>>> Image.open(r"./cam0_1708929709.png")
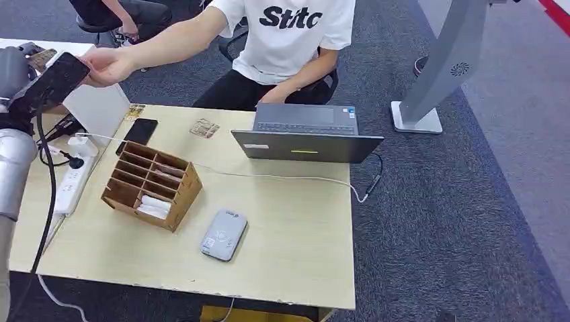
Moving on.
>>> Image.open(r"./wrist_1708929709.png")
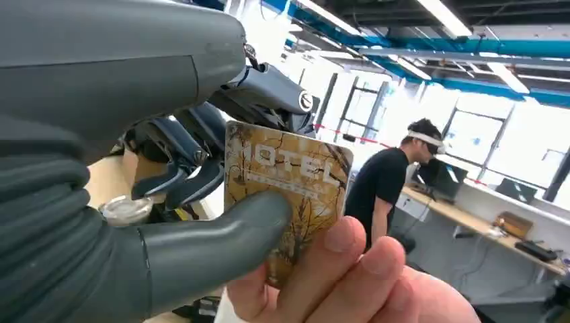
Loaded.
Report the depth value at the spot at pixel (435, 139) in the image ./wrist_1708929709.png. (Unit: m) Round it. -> Approximately 1.7 m
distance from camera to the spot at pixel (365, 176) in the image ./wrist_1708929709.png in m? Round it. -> Approximately 1.8 m
